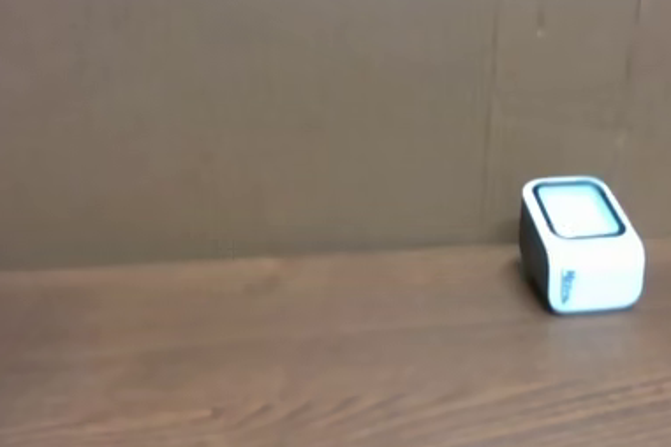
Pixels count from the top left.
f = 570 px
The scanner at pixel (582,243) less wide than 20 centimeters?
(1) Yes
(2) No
1
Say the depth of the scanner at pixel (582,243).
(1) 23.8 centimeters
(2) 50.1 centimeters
2
